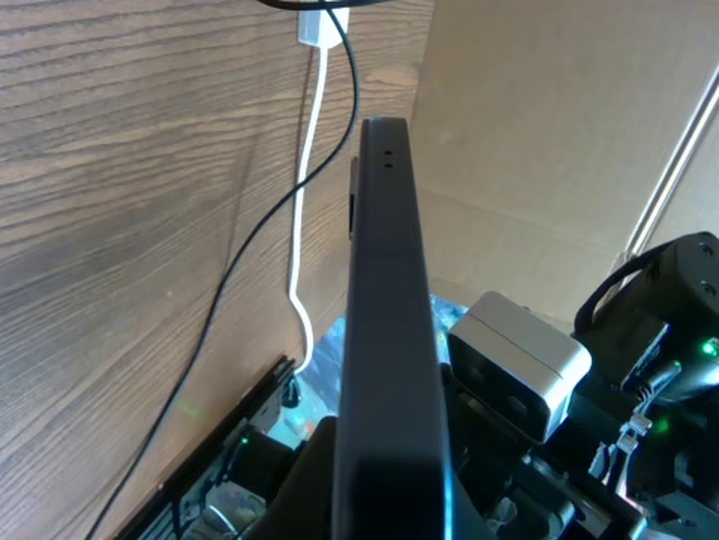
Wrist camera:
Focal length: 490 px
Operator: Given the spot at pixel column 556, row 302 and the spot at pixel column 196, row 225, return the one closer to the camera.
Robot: the spot at pixel column 196, row 225
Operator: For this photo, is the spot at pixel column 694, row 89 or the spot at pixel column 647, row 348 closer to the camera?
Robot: the spot at pixel column 647, row 348
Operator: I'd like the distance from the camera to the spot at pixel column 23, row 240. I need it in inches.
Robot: 10.4 inches
